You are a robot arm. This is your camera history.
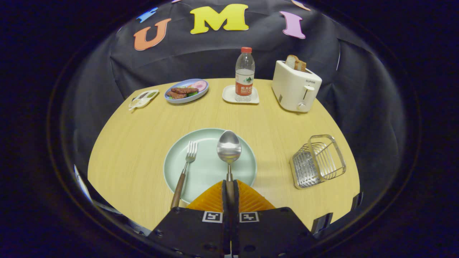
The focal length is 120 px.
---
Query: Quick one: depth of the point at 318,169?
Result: 13.7 centimetres
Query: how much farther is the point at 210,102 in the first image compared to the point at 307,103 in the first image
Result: 10.0 centimetres
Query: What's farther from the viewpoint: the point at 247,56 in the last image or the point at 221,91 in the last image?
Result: the point at 221,91 in the last image
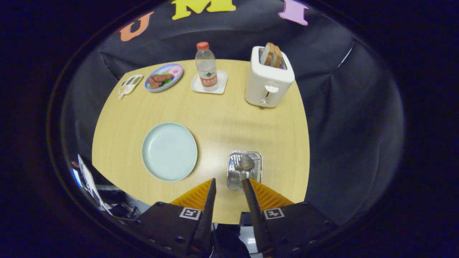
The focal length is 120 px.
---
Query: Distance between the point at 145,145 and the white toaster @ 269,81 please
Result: 44.8 centimetres
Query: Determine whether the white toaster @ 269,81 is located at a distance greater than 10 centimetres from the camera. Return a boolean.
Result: true
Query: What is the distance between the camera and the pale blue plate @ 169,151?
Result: 33.0 centimetres
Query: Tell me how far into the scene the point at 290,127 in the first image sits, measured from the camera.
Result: 33.5 centimetres
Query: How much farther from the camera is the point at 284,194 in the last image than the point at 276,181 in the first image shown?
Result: 7.5 centimetres
